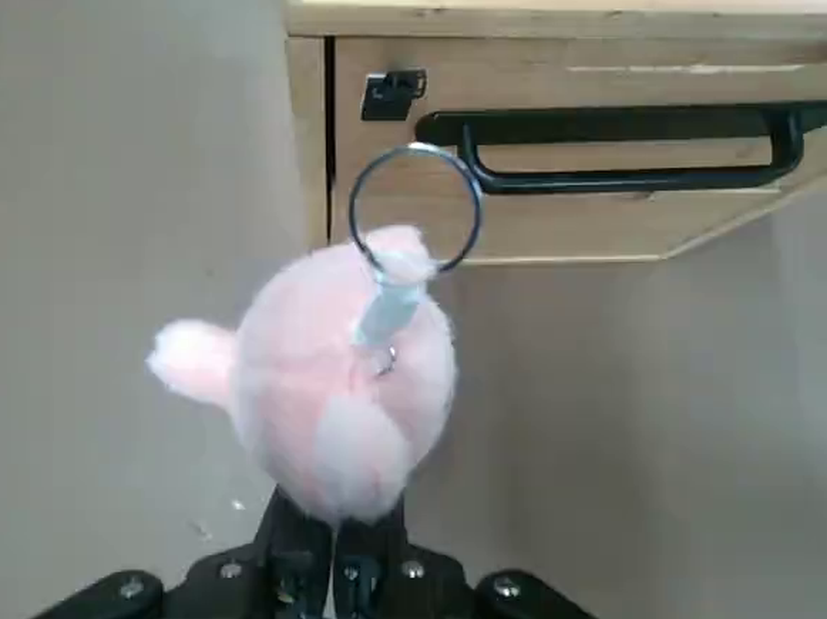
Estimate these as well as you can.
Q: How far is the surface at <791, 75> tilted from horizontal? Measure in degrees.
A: 89
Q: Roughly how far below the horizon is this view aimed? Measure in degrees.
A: 76
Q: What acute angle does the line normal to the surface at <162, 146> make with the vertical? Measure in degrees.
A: 0
